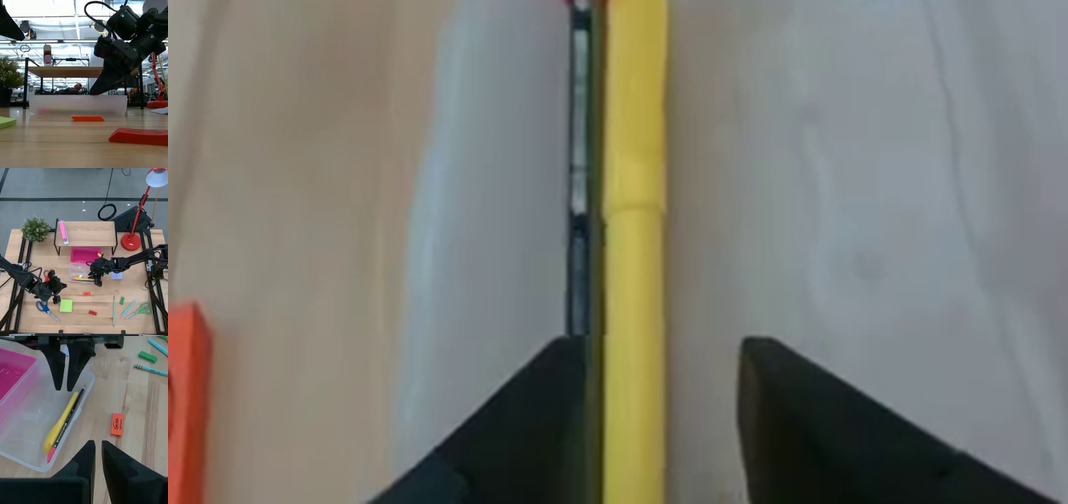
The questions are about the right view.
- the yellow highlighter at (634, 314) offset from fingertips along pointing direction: 1.6 inches.
